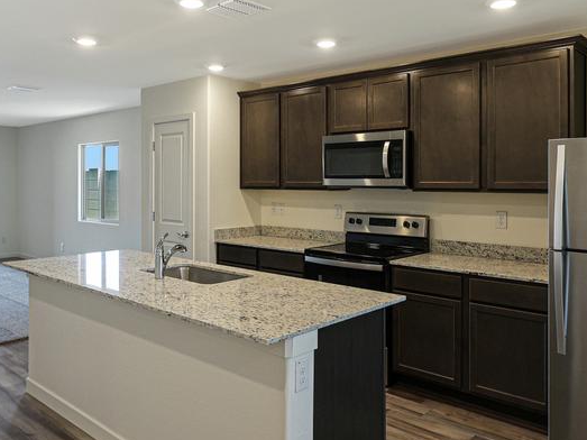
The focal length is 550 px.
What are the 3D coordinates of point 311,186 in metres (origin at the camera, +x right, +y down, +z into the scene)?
(0.15, -0.30, 4.82)

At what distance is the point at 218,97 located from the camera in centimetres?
509

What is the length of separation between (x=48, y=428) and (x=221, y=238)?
232cm

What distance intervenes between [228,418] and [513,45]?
10.2 feet

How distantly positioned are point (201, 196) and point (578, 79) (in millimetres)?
3177

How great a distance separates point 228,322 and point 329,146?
2685 mm

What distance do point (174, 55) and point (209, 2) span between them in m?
1.34

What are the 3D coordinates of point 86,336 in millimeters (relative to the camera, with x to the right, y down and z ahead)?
(-1204, 670, 3170)

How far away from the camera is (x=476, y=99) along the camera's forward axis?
3763 millimetres

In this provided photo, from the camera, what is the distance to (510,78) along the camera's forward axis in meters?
3.61

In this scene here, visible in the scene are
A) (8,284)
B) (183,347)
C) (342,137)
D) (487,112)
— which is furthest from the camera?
(8,284)

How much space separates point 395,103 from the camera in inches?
165

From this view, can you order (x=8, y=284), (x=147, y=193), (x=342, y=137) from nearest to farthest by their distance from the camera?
1. (x=342, y=137)
2. (x=147, y=193)
3. (x=8, y=284)

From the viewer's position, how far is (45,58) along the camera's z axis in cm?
429

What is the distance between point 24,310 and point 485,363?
4763 mm

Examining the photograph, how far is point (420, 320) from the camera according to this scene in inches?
149

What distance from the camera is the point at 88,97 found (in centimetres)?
628

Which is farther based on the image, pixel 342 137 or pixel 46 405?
pixel 342 137

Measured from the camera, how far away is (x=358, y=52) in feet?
13.9

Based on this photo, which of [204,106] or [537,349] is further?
[204,106]

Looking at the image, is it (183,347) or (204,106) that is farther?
(204,106)

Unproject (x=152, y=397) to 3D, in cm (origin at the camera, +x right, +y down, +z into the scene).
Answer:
(-71, 88, 275)

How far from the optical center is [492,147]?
3732 millimetres
